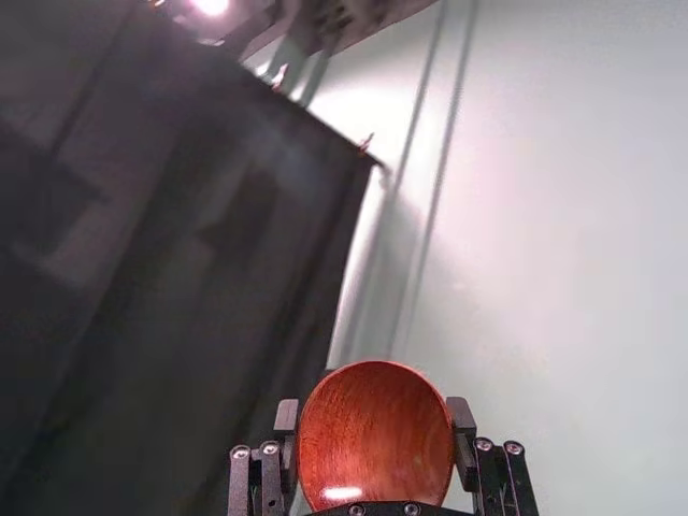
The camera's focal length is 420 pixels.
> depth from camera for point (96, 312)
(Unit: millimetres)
748
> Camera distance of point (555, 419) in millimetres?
663
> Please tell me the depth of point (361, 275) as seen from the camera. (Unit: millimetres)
1092
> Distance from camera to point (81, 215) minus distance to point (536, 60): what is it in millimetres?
-339
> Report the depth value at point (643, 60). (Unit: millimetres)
893
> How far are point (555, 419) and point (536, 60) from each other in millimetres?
903
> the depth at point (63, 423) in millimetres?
695
